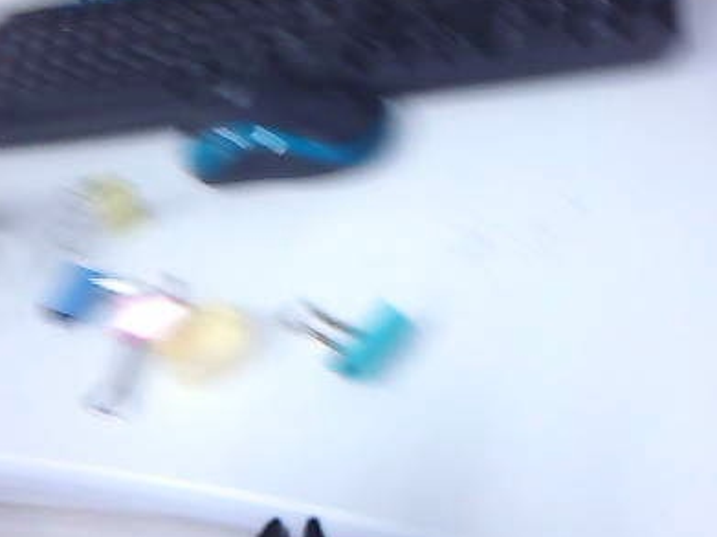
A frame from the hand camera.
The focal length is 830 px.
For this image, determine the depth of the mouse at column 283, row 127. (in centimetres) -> 36 centimetres
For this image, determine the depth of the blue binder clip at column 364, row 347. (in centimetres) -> 27 centimetres
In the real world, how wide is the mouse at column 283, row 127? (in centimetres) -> 5 centimetres
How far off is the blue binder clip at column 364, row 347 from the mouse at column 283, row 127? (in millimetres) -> 125 millimetres
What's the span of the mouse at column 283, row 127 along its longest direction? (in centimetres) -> 8 centimetres
